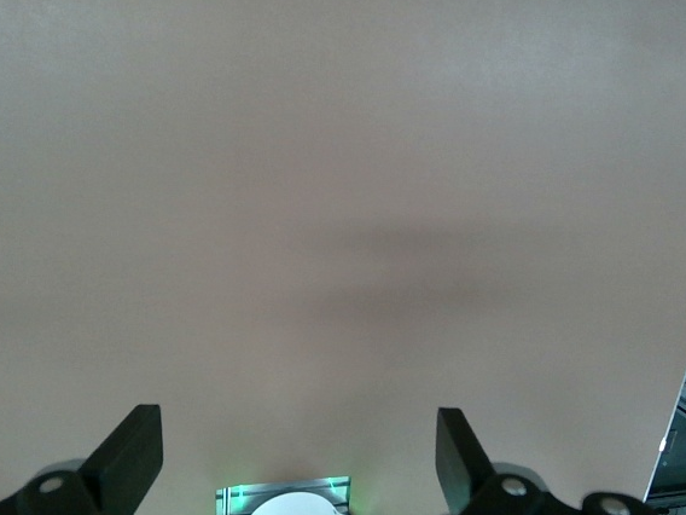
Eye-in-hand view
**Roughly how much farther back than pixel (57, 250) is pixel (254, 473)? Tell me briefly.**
About 147 mm.

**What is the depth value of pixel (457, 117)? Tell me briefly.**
About 570 mm.

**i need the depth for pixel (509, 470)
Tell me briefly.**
Depth: 768 mm.

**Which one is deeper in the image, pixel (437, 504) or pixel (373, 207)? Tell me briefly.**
The farther one is pixel (437, 504).

